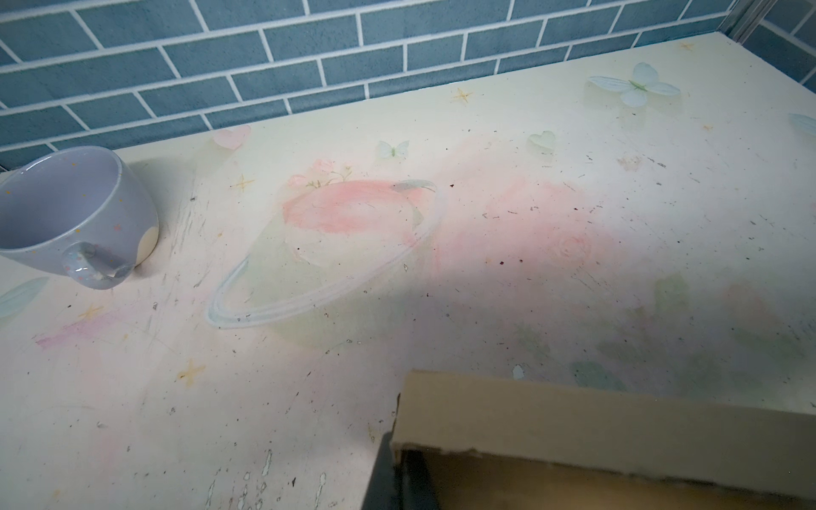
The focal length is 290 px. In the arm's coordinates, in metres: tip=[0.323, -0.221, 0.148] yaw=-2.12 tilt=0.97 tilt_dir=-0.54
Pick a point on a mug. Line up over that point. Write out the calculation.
Mug: pixel (77, 209)
Spot straight below the gripper: (395, 447)
Offset right in the image ≈ -0.345 m
Offset up in the image ≈ 0.215 m
Image right, in the arm's axes = (cos(yaw), sin(yaw)) = (cos(-2.12), sin(-2.12)) = (-0.522, -0.853)
Image up, in the arm's axes = (-sin(yaw), cos(yaw)) = (0.853, -0.522)
Move = offset right * image right + offset up * image up = -0.345 * (-0.522, -0.853) + 0.215 * (0.853, -0.522) = (0.363, 0.182) m
Target = tip + move = (0.323, -0.221) + (0.363, 0.182) = (0.686, -0.039) m
Length of the move = sqrt(0.363^2 + 0.182^2) = 0.406 m
Lined up before the move (within 0.02 m)? 0.406 >= 0.02, so no
